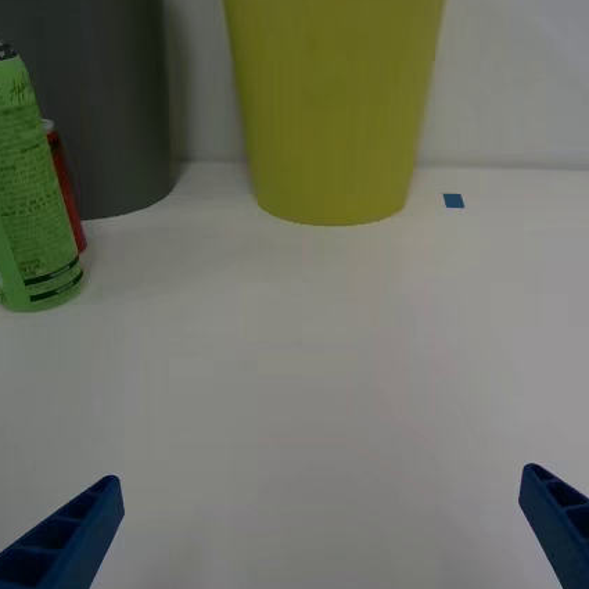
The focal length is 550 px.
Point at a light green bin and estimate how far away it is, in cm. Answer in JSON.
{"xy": [331, 54], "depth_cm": 41.6}
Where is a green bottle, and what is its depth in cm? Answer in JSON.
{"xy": [33, 251], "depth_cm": 36.2}
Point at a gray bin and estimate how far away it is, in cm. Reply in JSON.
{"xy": [89, 27], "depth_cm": 42.4}
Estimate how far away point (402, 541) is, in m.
0.243
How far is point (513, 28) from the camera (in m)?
0.566
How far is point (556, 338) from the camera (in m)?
0.369
